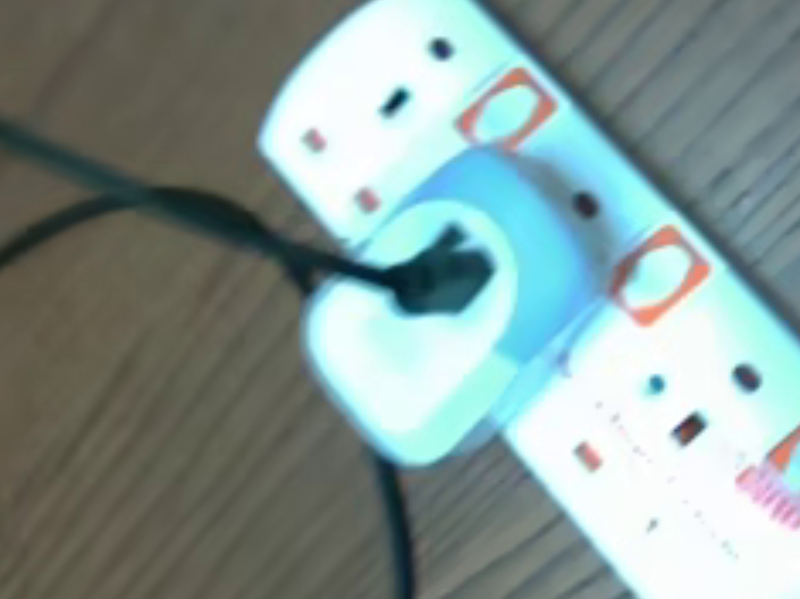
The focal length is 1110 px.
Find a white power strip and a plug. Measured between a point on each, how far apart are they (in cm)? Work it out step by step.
White power strip: at (771, 522), depth: about 24.6 cm
Plug: at (437, 345), depth: about 24.2 cm
Offset across the image: about 8.4 cm
Depth offset = 24.6 - 24.2 = 0.4 cm
Straight-line distance = sqrt(offset across the image^2 + depth offset^2) = sqrt(8.4^2 + 0.4^2) = 8.4 cm
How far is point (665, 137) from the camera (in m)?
0.274
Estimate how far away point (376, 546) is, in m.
0.321
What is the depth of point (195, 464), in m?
0.346
